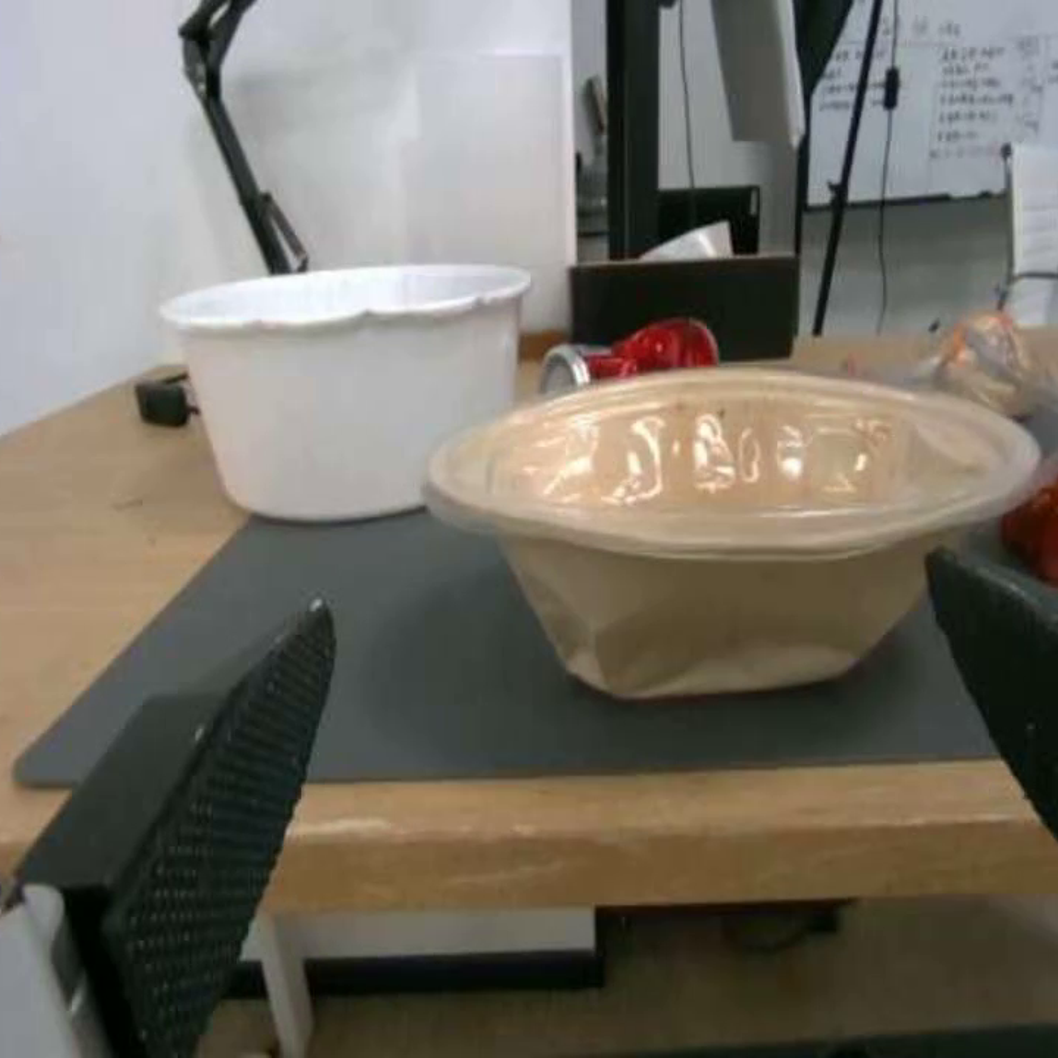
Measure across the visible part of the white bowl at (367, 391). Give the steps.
Real size ≈ 18.3 cm
Opposite edges: (199, 408), (512, 377)
Size in the image = √((512 − 199)² + (408 − 377)²) = 315 px
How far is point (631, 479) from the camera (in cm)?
30.8
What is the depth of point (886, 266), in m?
2.74
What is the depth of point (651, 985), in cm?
109.5
